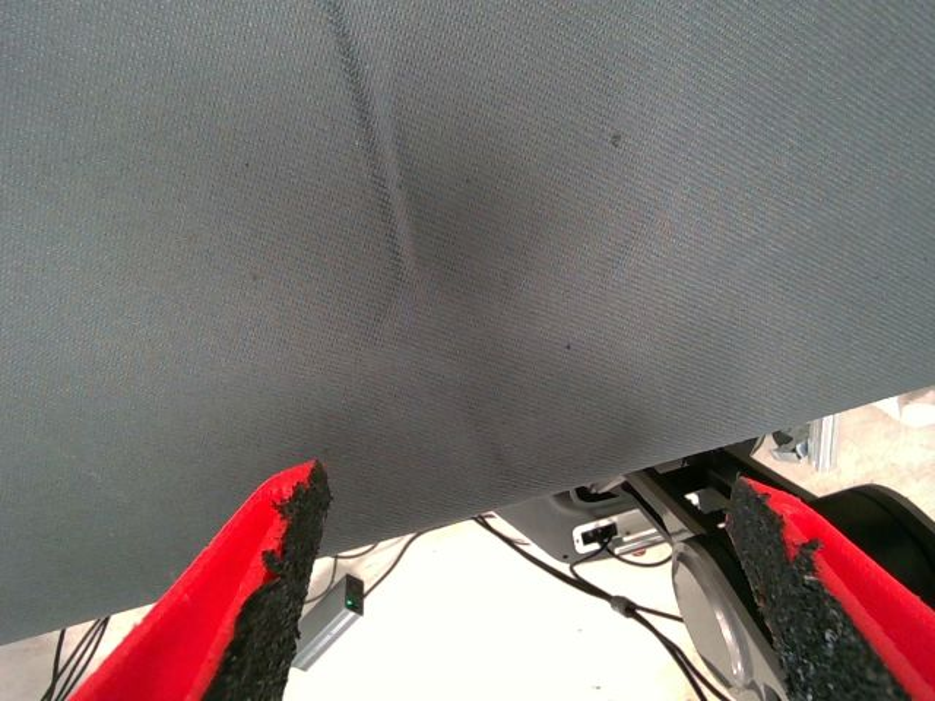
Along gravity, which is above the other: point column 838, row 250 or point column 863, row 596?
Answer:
It's point column 863, row 596.
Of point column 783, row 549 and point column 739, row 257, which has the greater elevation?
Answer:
It's point column 783, row 549.
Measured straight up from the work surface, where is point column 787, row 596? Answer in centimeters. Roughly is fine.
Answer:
It's 7 centimetres up.
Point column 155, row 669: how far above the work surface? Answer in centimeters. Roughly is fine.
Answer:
It's 7 centimetres up.
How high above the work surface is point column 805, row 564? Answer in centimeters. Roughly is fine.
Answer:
It's 7 centimetres up.
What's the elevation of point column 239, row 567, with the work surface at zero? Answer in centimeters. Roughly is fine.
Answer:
Its height is 6 centimetres.
